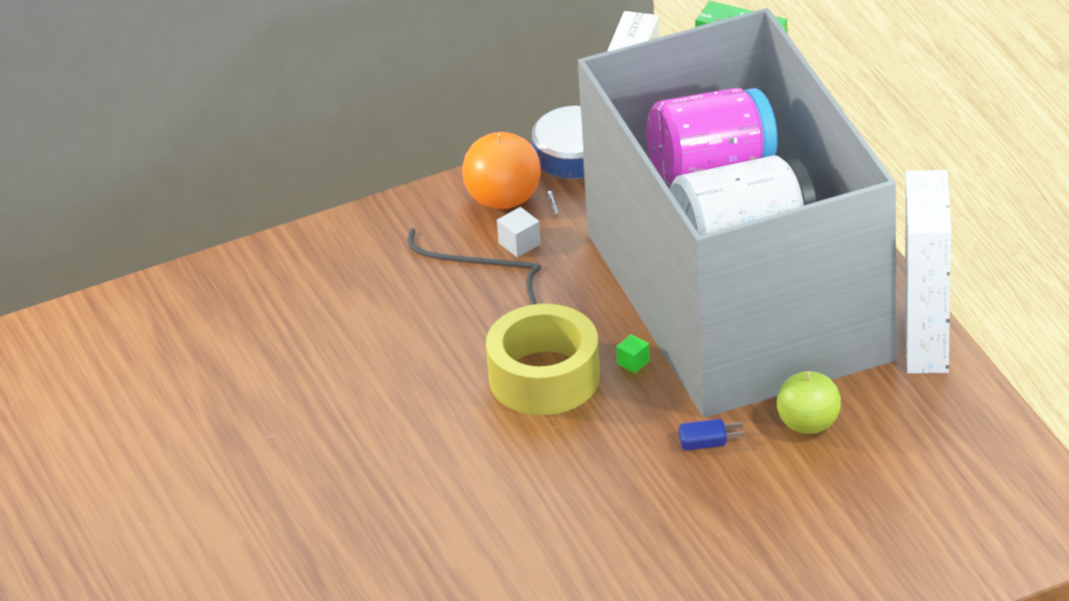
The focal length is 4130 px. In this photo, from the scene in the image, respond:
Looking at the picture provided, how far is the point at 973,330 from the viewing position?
16.423 ft

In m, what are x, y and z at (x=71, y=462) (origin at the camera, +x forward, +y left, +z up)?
(3.922, 0.440, -0.153)

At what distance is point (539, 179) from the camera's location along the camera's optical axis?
4.158 meters

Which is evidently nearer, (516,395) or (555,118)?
(516,395)

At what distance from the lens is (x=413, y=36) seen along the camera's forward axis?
444.3 cm

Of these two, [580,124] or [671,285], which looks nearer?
[671,285]

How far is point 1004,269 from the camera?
5089 mm

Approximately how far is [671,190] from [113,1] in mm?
667

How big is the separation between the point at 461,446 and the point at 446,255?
0.277 meters

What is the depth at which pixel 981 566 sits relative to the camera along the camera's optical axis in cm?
375.0

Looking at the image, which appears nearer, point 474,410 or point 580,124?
point 474,410

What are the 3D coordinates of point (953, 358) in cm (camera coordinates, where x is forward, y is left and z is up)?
(396.7, -40.2, -5.6)

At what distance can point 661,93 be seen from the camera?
159.59 inches

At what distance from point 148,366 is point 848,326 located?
68.2 centimetres

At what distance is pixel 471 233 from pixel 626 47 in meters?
0.275

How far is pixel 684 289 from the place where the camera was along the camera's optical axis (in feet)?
12.671

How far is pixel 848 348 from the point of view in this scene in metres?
3.936
